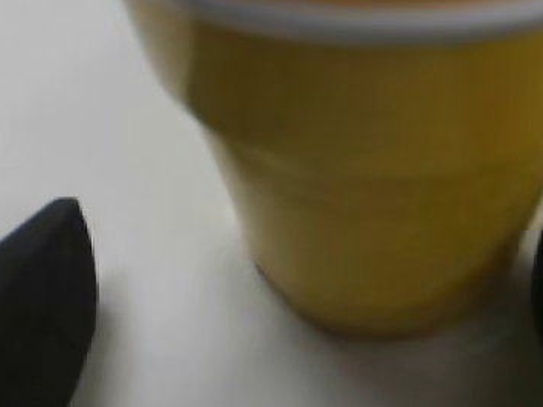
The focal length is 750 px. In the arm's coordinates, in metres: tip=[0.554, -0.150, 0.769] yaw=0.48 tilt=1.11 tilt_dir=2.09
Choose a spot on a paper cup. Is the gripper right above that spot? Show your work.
Paper cup: at (369, 72)
Going straight down, the gripper lands at: (320, 268)
Gap right in the picture ≈ 0.008 m
Gap up in the picture ≈ -0.018 m, ignoring height (the point only appears above the landing spot because of the viewpoint)
Picture right, in the arm's axes = (cos(yaw), sin(yaw)) = (cos(0.48), sin(0.48)) = (0.887, 0.462)
Picture up, in the arm's axes = (-sin(yaw), cos(yaw)) = (-0.462, 0.887)
Move = gap right × picture right + gap up × picture up = 0.008 × (0.887, 0.462) + (-0.018) × (-0.462, 0.887) = (0.015, -0.012) m
Target = tip + move = (0.554, -0.150) + (0.015, -0.012) = (0.569, -0.162) m
Distance to move = √(0.015² + (-0.012)²) = 0.019 m
Lined up (within 0.02 m)? 0.019 < 0.02, so yes
